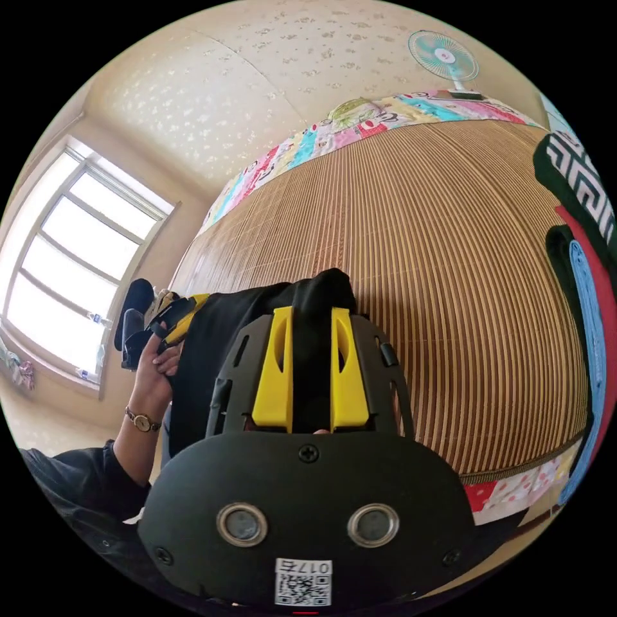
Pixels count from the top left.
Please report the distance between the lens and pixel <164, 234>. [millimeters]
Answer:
1170 mm
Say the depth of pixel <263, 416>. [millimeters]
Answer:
61 mm
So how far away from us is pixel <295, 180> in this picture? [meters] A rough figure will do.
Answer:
0.47 m
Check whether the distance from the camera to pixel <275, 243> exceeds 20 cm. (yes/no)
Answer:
Yes
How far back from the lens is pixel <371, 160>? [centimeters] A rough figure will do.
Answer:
33 cm
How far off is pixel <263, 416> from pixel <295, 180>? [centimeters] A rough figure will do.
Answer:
62 cm
